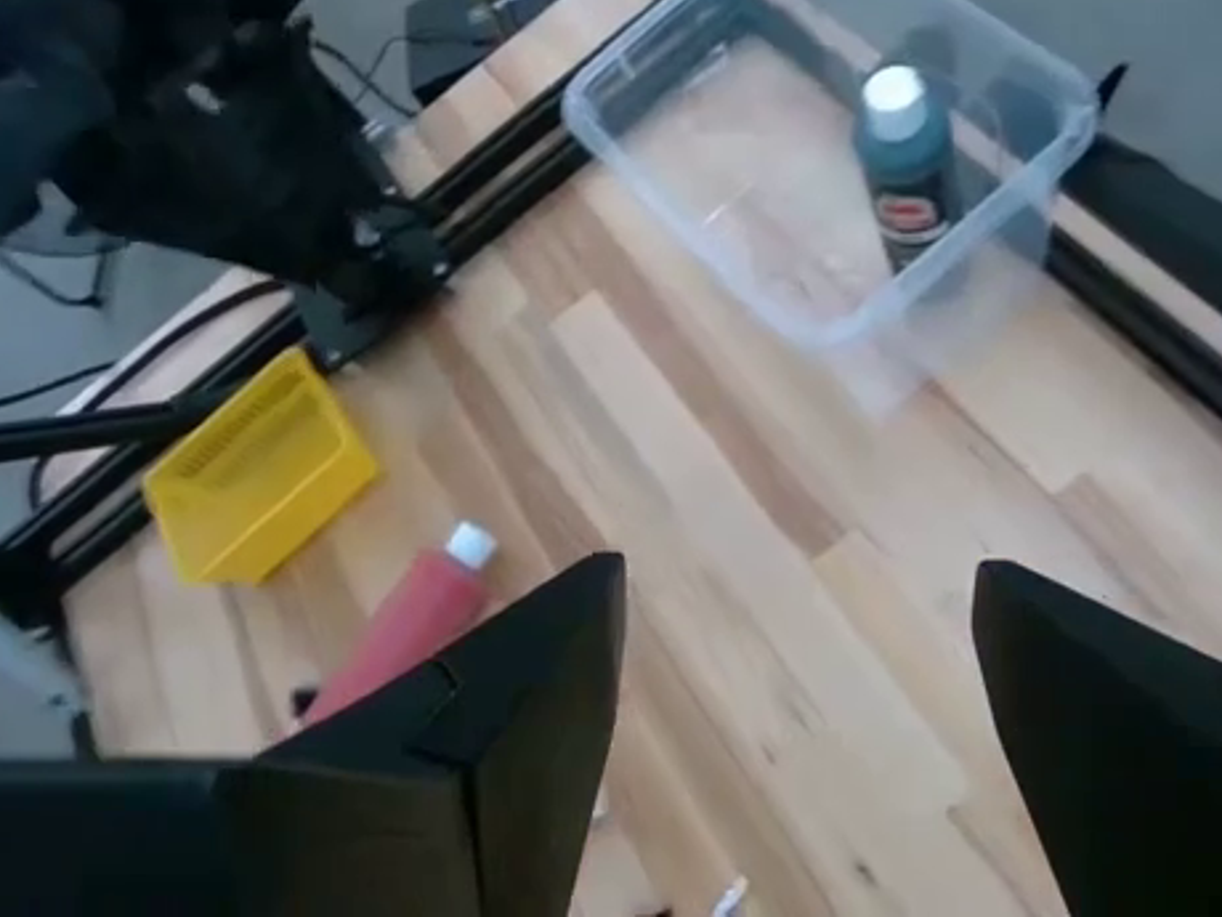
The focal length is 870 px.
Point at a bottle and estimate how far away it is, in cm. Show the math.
Position in the image: (907, 144)
Edge pixels: (866, 177), (953, 151)
Span in the image = sqrt((953 - 866)**2 + (177 - 151)**2) = 91 px
Physical span ~ 4.4 cm
Depth = focal length * physical span / span in the image = 870 * 4.4 / 91 = 42.1 cm
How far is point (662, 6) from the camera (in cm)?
50.9
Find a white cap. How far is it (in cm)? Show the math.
Position in the image: (893, 91)
Edge pixels: (893, 67), (893, 139)
Span in the image = 139 - 67 = 72 px
Physical span ~ 3.3 cm
Depth = focal length * physical span / span in the image = 870 * 3.3 / 72 = 39.9 cm
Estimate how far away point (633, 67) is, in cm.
51.9
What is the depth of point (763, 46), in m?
0.676
